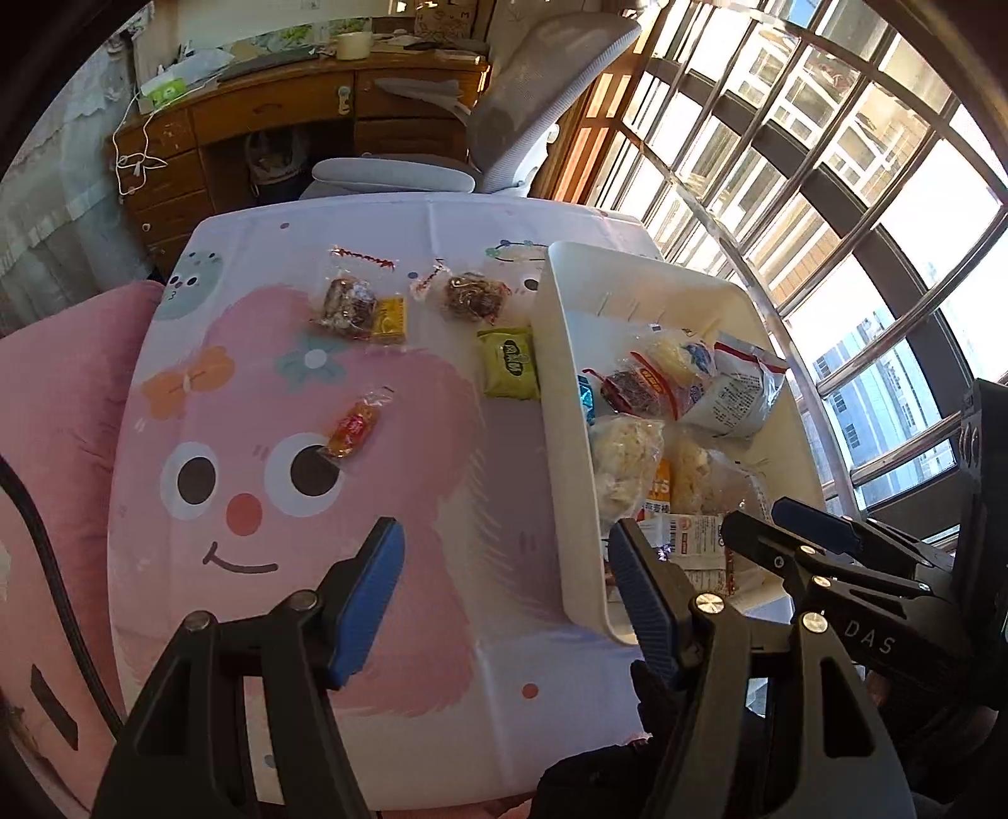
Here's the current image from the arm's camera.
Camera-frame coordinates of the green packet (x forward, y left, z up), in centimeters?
(32.8, -0.6, 5.2)
